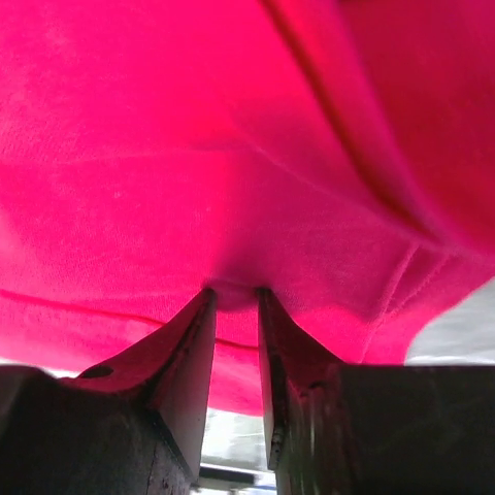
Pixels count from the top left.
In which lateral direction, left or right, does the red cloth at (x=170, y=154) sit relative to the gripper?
left
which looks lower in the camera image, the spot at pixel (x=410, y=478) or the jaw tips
the spot at pixel (x=410, y=478)
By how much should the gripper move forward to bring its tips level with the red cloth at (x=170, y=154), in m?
0.007
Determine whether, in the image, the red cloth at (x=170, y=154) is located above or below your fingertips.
above
